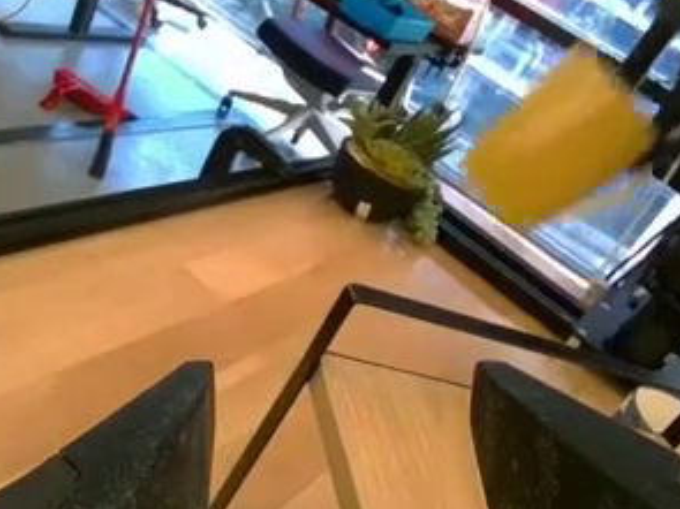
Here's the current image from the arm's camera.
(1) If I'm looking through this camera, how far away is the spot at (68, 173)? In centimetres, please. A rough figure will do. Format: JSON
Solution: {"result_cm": 217}
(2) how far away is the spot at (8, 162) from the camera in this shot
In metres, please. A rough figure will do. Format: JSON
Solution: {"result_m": 2.07}
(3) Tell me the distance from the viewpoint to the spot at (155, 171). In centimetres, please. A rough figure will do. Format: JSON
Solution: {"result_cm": 238}
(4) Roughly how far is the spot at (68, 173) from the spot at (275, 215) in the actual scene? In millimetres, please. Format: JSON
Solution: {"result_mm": 1665}
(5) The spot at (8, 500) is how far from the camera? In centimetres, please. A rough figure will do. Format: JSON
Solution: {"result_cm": 6}
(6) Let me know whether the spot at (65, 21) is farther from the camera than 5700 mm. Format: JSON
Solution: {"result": false}
